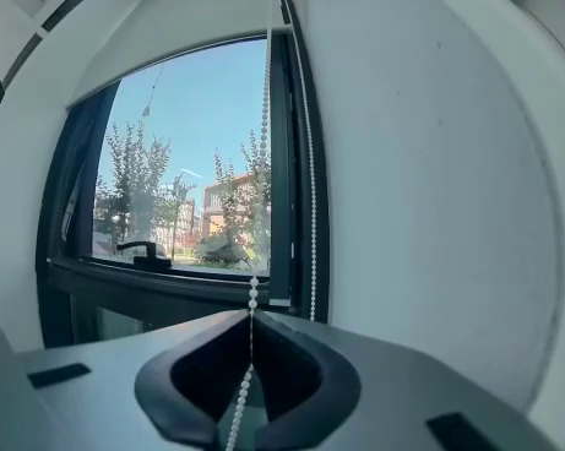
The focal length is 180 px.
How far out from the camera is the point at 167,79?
0.44 m

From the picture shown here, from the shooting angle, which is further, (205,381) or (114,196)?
(114,196)

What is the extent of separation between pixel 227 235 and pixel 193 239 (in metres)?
0.09

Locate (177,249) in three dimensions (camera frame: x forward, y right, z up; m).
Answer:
(0.404, -0.255, -0.060)

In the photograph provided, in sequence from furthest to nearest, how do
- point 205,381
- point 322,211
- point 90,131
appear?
point 90,131
point 322,211
point 205,381

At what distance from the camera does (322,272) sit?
0.783 ft

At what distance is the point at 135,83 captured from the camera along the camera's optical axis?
446 mm

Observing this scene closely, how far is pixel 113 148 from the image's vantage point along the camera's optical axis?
42.7cm

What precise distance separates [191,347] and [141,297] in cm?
33.4

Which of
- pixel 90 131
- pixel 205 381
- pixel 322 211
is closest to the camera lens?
pixel 205 381

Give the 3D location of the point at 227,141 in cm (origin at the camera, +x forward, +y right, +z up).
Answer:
(41.6, -13.1, 20.8)

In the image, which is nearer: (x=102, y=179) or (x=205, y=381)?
(x=205, y=381)

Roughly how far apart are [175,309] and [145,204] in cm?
30.9

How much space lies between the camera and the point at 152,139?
16.74 inches

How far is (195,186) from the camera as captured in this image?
1.350 ft

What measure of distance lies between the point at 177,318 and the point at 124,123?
0.63 m

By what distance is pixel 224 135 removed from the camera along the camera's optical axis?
418mm

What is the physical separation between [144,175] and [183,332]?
0.52 m

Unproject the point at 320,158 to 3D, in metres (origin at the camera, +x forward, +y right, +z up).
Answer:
(0.257, 0.056, 0.095)

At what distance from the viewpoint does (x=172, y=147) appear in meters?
0.42

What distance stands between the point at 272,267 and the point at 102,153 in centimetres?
68.1

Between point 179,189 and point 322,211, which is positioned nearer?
point 322,211

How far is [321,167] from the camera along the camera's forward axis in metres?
0.26
